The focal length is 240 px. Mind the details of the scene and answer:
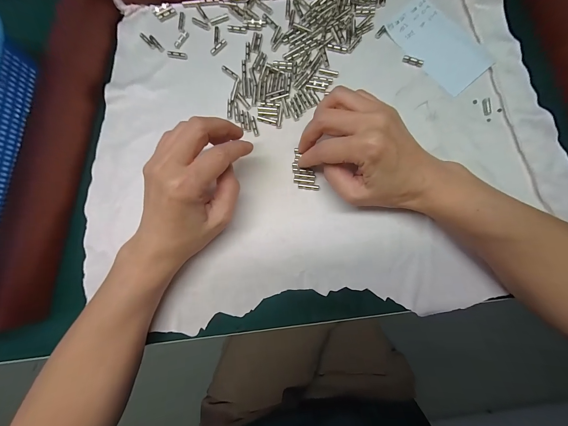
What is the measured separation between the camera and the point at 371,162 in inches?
6.69

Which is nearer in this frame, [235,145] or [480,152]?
[235,145]

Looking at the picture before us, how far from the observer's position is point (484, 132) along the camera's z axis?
0.759ft

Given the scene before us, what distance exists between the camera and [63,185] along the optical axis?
236 mm

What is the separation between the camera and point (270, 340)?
0.342 meters

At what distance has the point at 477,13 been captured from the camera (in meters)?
0.242

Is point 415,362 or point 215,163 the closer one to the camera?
point 215,163

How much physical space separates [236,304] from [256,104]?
0.197m

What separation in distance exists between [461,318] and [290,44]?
0.577 metres

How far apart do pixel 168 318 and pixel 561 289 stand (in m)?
0.316

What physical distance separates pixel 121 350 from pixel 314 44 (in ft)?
1.071

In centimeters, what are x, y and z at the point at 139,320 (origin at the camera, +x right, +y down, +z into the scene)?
(-11.7, 8.6, 19.2)

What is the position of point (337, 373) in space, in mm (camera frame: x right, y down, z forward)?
(82, 245, 363)

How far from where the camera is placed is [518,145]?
0.228 meters

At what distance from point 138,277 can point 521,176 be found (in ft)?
1.139

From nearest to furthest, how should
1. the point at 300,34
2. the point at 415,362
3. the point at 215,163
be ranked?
the point at 215,163
the point at 300,34
the point at 415,362

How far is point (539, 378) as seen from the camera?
379 mm

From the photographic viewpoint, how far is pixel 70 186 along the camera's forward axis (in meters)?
0.242

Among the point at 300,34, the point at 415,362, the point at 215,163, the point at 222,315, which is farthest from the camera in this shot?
the point at 415,362

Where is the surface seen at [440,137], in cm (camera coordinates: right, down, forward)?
(15.5, -7.4, 23.6)

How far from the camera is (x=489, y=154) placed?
0.228 metres

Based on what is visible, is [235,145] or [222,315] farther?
[222,315]

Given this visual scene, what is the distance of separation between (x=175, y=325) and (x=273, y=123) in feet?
0.706
